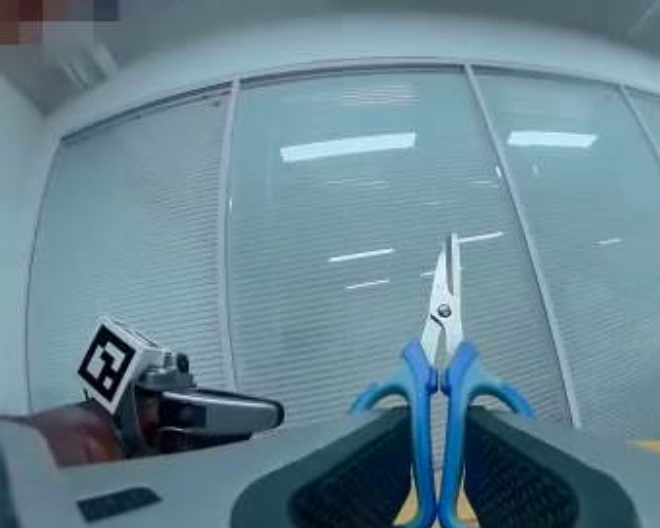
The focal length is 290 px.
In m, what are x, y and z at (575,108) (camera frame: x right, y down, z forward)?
(1.191, -0.847, 1.048)

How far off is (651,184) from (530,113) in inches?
30.22

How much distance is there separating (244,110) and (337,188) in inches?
23.30

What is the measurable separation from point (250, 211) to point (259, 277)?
0.818 ft

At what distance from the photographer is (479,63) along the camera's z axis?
1.159 m

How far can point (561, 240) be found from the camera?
34.87 inches

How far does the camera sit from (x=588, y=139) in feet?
3.238

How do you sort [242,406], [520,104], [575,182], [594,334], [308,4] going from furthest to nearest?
1. [308,4]
2. [520,104]
3. [575,182]
4. [594,334]
5. [242,406]

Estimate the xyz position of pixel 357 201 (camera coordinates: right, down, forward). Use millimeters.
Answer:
(91, -223, 1055)

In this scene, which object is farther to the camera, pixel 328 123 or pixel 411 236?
pixel 328 123

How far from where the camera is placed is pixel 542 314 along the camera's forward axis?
83.3 centimetres

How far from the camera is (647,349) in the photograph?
0.693 m

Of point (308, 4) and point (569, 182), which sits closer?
point (569, 182)

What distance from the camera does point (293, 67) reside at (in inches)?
50.01

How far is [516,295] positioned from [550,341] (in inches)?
8.32

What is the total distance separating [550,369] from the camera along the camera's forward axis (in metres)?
0.778

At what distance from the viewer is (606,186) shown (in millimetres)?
909

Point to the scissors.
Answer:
(440, 375)
